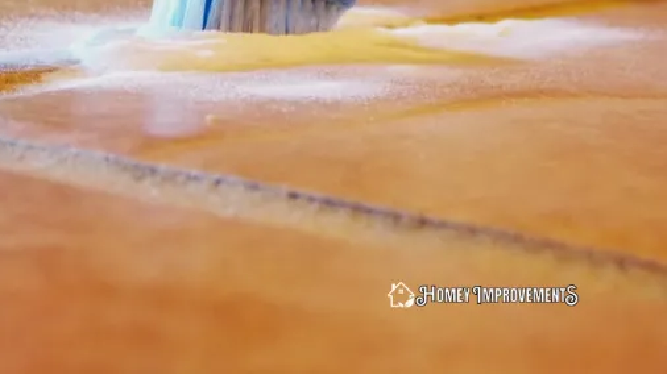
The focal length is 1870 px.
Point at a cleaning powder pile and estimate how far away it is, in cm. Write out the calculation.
Position in the image: (346, 44)
Opposite edges: (77, 52), (634, 36)
Apparent size = √((634 − 77)² + (52 − 36)²) = 557 px
Real size ≈ 8.6 cm
Distance from the camera = focal length × real size / apparent size = 1870 × 8.6 / 557 = 28.9 cm
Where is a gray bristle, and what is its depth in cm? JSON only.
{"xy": [235, 1], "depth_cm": 29.6}
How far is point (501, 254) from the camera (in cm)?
20.0
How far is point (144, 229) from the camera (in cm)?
20.1
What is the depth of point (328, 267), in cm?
19.6
